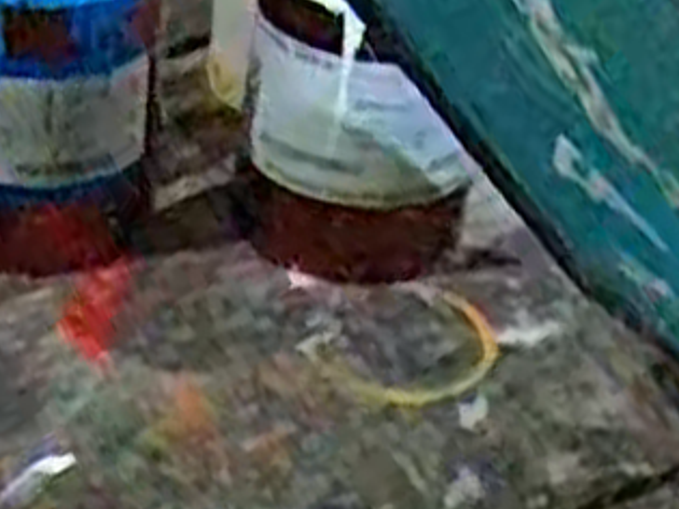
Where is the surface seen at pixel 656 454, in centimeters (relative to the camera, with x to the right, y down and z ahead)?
(12.7, 8.1, 72.1)

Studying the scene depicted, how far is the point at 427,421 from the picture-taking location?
28.16 inches

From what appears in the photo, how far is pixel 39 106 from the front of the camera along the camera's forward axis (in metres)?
0.732

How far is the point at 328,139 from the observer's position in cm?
75.4

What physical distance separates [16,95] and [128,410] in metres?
0.149

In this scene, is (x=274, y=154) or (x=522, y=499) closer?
(x=522, y=499)

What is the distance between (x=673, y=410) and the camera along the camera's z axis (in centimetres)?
75.3

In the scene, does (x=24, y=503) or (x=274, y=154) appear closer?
(x=24, y=503)

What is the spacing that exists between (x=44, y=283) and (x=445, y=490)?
222mm

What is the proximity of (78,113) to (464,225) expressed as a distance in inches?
7.77

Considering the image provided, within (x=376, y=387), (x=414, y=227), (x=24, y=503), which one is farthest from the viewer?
(x=414, y=227)

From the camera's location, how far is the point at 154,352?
72.9cm

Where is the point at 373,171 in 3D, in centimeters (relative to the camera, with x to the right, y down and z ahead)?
(1.5, -3.6, 76.5)

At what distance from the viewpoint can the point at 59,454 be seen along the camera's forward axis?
0.677 meters

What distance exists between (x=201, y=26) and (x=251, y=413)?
0.996ft

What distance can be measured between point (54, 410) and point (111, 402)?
2.4 centimetres

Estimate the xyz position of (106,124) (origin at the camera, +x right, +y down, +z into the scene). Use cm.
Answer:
(-10.1, -5.7, 74.9)

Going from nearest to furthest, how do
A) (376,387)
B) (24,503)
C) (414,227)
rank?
(24,503) → (376,387) → (414,227)

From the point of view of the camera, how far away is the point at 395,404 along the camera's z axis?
0.724m

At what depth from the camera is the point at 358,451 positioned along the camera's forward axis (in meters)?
0.693

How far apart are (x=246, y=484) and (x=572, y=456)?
0.134 metres

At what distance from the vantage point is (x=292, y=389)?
2.382 feet

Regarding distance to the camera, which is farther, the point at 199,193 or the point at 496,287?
the point at 199,193
